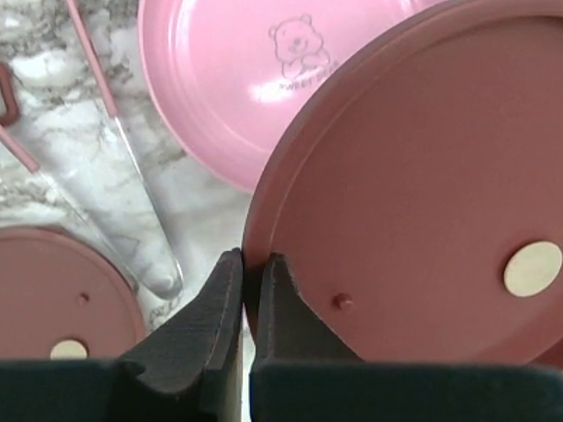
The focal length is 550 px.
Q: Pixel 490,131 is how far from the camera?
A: I'd say 0.151 meters.
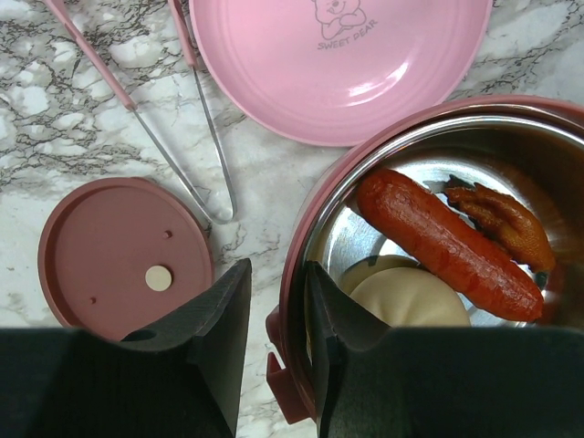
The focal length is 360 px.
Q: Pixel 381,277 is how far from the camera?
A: I'd say 0.155 meters.
